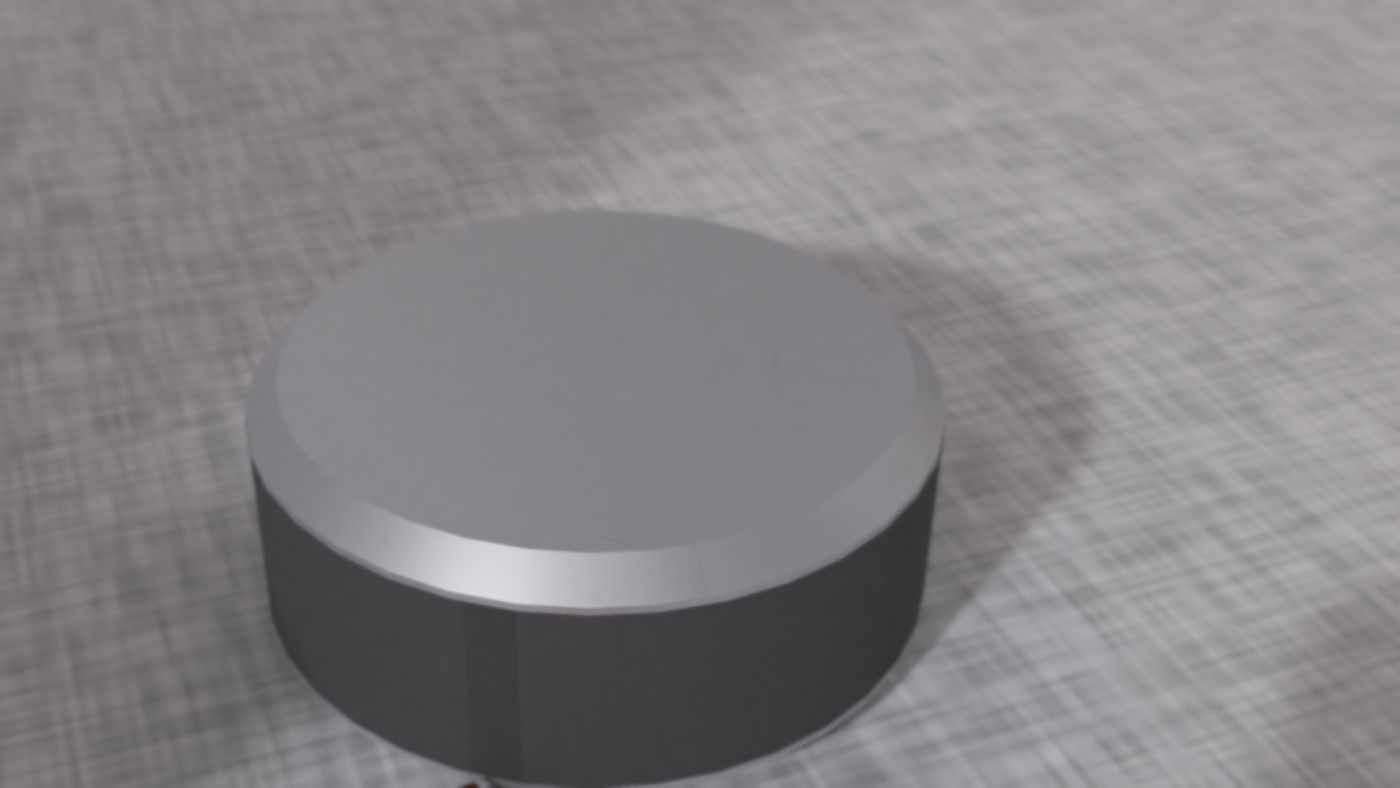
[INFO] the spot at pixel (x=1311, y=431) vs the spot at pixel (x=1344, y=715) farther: spot at pixel (x=1311, y=431)
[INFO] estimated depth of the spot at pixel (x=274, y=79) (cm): 36.9
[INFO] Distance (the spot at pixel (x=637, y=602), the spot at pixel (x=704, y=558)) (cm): 0.8
